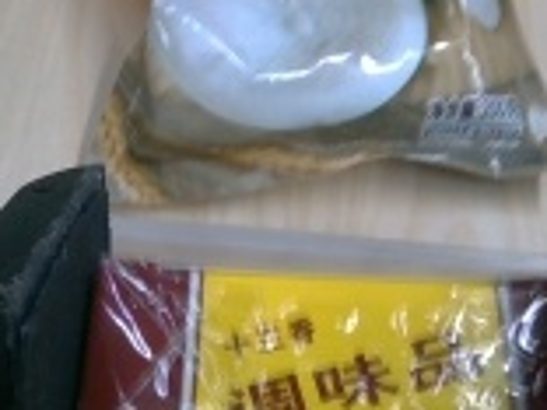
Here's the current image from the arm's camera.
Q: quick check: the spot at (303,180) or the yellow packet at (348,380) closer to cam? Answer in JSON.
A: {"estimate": "yellow packet at (348,380)"}
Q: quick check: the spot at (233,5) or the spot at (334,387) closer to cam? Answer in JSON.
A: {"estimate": "spot at (334,387)"}
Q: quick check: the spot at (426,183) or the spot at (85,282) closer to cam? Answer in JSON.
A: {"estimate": "spot at (85,282)"}
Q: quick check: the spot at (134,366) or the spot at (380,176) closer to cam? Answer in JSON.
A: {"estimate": "spot at (134,366)"}
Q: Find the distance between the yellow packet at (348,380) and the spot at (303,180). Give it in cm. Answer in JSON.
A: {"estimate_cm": 16}
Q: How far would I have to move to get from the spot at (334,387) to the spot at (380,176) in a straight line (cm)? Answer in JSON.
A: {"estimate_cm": 17}
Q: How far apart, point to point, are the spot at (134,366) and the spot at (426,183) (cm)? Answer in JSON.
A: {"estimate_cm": 18}
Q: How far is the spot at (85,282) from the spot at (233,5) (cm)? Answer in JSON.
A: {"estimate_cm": 16}
